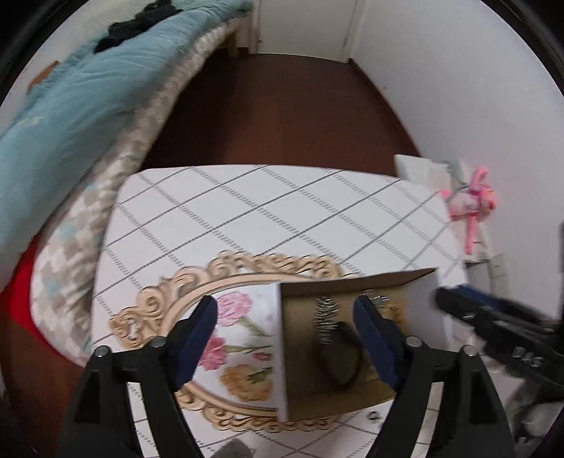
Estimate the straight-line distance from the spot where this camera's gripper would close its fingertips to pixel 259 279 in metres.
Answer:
0.109

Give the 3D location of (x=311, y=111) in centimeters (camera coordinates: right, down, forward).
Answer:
(15.1, -72.3, 105.8)

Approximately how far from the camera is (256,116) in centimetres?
99.0

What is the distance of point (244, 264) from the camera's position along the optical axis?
0.790 feet

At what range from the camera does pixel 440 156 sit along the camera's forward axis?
2.513ft

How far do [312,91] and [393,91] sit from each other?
537 mm

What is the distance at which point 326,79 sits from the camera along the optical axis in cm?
127.5

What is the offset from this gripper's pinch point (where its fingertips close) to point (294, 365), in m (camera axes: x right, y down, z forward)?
(0.011, 0.098, 0.071)

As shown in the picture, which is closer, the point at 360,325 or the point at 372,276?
the point at 360,325

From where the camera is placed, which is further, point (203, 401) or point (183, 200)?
point (183, 200)

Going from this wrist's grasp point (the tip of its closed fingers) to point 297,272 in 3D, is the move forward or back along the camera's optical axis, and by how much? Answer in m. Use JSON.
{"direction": "forward", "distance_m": 0.114}

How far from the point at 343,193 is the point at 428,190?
7.34 inches

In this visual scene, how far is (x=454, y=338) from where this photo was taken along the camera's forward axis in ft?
0.733

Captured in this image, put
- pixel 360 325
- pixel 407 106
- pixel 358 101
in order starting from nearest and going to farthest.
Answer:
pixel 360 325 → pixel 407 106 → pixel 358 101

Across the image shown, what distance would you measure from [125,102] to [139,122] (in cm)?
7.7

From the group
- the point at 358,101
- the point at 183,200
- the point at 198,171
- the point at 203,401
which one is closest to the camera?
the point at 203,401

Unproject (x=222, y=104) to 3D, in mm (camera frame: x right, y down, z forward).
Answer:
(-349, -763, 1014)

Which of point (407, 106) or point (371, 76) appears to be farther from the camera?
point (371, 76)

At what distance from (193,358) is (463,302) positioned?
0.540ft

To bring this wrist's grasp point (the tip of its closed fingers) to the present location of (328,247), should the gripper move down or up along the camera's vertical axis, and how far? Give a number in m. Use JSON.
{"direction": "up", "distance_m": 0.025}

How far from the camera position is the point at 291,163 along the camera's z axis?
0.886m

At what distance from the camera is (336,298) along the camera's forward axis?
9.21 inches

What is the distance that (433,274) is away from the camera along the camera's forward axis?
0.191 m

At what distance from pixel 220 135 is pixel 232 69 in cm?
85.0

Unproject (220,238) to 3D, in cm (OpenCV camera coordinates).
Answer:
(-7.5, -0.1, 25.0)

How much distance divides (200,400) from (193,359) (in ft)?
0.530

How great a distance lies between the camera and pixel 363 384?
192 mm
